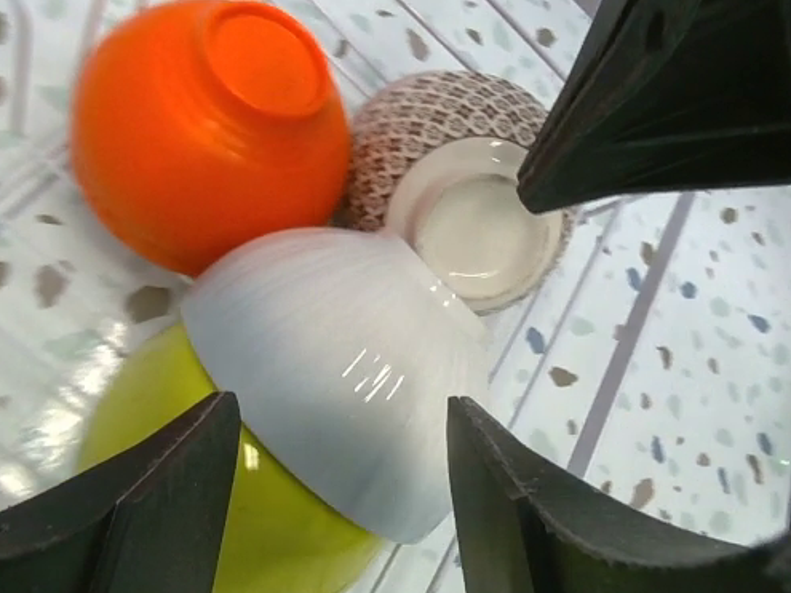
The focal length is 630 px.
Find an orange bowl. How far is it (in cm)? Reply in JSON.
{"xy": [211, 139], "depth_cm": 20.8}
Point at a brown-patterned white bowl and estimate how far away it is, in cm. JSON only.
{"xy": [441, 139], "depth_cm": 25.1}
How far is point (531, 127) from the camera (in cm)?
27.4
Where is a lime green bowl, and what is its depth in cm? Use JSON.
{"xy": [293, 555], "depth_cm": 18.0}
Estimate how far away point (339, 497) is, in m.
0.18
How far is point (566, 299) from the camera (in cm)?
37.5
